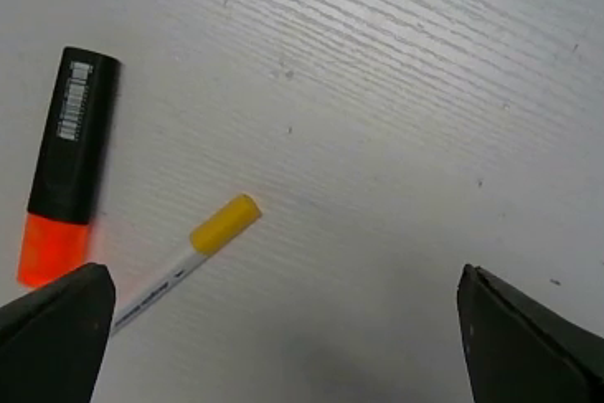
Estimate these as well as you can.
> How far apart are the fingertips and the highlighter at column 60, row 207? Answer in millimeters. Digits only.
163
